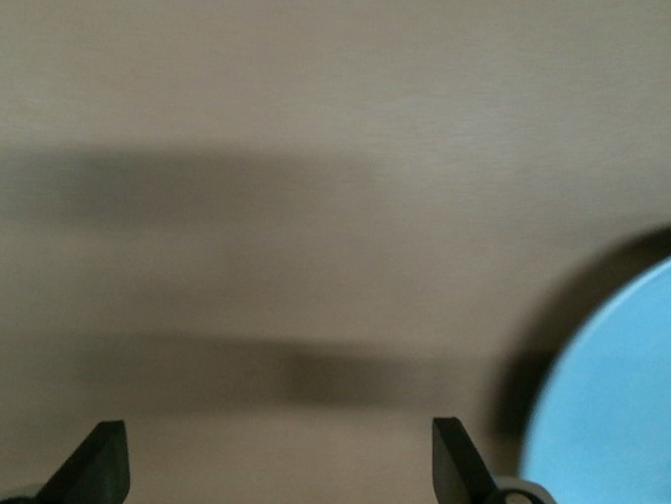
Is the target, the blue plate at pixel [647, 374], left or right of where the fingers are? right
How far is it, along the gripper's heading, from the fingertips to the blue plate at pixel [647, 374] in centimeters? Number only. 4.7
